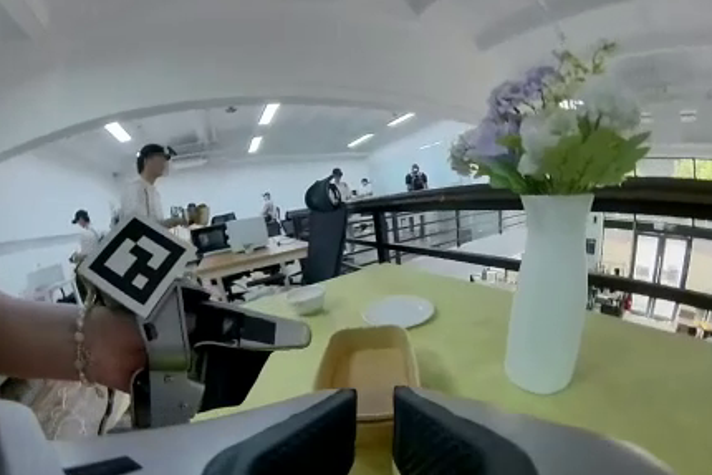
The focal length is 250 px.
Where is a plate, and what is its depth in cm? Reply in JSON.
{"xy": [399, 310], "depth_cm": 52.9}
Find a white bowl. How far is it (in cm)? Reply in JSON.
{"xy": [307, 298], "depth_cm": 55.0}
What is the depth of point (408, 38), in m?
2.649
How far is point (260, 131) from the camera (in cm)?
417.1
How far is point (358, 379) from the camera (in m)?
0.326
